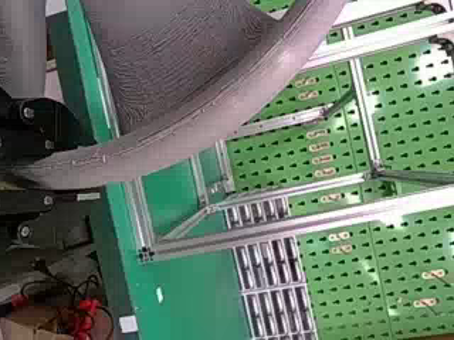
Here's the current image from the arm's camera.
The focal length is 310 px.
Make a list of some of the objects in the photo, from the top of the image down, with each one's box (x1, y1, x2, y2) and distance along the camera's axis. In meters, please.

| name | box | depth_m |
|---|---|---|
| green pegboard | [227, 62, 369, 191] | 1.182 |
| aluminum profile frame | [228, 105, 329, 140] | 1.133 |
| aluminum profile frame | [190, 154, 210, 208] | 0.785 |
| aluminum profile frame | [123, 178, 157, 252] | 0.400 |
| green pegboard | [289, 180, 396, 215] | 1.165 |
| red clip | [10, 295, 28, 309] | 0.835 |

